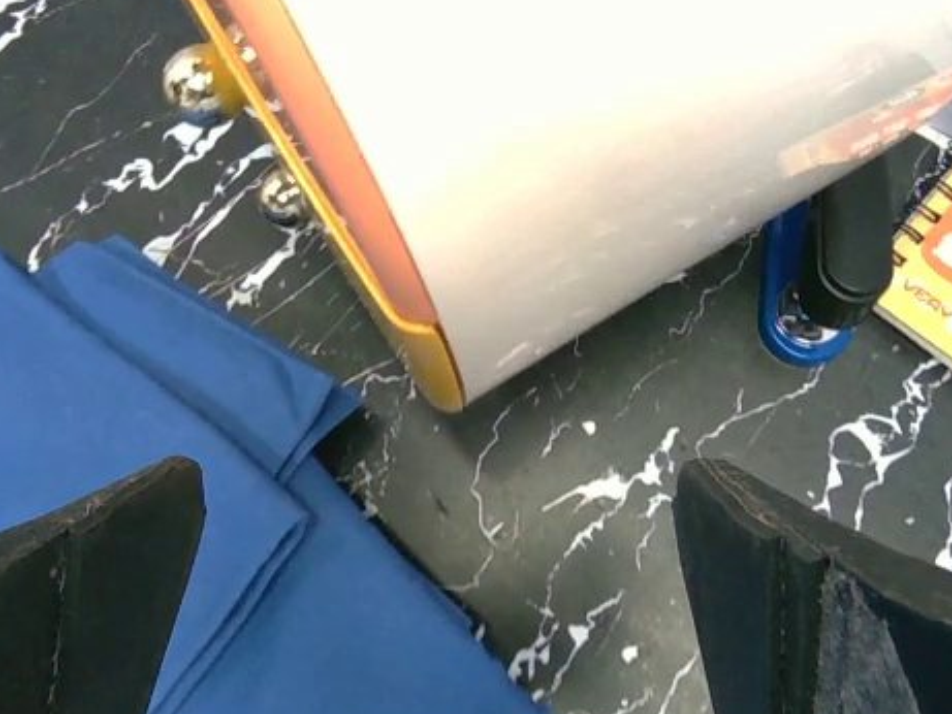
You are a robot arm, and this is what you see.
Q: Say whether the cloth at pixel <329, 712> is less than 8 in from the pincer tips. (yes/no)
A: yes
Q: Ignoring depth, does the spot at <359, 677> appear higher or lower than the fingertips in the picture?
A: lower
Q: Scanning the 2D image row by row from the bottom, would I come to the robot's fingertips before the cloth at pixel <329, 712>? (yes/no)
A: no
